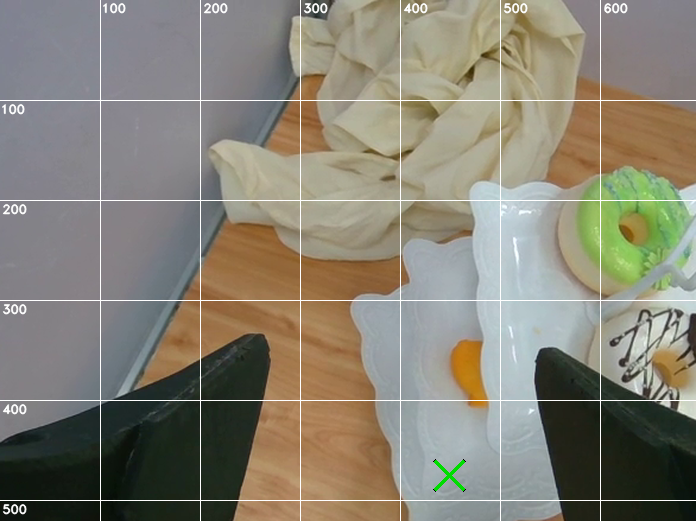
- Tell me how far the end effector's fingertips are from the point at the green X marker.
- 23.1 cm
